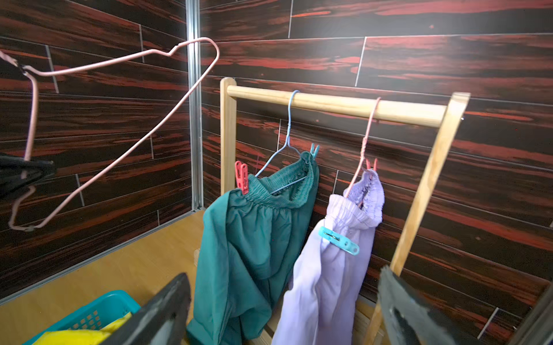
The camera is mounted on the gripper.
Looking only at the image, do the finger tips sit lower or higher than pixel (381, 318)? higher
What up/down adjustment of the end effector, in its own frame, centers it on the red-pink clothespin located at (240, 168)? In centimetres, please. 5.5 down
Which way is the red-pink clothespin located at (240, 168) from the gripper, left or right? left
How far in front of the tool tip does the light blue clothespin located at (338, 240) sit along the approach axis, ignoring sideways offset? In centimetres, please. 11.5
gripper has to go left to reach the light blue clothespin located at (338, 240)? no
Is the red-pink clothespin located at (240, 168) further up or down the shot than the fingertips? up
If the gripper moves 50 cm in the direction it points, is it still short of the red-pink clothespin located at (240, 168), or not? no
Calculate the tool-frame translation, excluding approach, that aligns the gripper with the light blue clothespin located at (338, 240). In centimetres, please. 7.1 right, then 8.9 down
